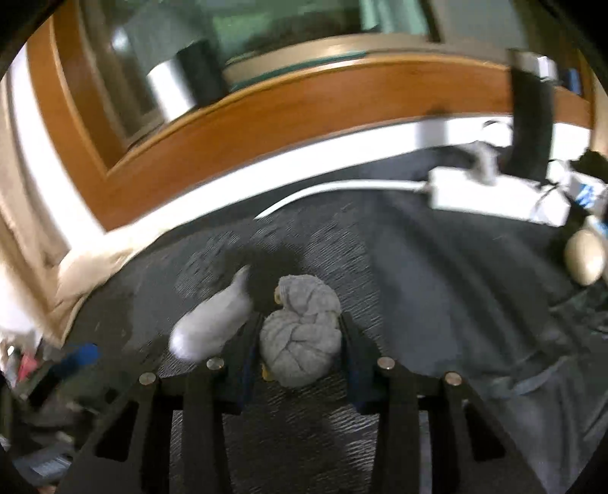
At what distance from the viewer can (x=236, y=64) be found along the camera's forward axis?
0.301 m

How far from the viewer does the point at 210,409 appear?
5.4cm

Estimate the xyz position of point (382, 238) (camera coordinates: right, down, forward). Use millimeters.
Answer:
(82, -19, 221)

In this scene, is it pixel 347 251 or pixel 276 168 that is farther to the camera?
pixel 276 168

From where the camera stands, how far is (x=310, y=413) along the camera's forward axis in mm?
130

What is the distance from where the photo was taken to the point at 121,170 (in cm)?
29.1

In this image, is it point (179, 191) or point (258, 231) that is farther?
point (179, 191)

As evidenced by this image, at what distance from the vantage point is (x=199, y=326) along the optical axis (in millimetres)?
168

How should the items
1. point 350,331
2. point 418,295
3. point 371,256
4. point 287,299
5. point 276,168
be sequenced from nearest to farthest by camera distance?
point 350,331
point 287,299
point 418,295
point 371,256
point 276,168

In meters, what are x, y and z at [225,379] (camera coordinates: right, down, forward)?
(-0.026, 0.042, 0.071)

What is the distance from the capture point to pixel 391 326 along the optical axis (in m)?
0.156

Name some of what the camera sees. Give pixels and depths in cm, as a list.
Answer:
- white sock (213, 323): 17.0 cm
- dark bed cover (437, 266): 17.7 cm
- rolled grey sock (302, 334): 9.8 cm

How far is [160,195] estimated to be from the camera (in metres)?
0.339

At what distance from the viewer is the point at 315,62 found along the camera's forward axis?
0.918 feet

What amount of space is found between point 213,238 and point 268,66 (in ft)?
1.012

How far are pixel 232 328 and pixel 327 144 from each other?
288 mm

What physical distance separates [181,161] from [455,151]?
17.97 inches

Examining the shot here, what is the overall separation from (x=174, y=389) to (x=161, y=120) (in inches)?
18.56
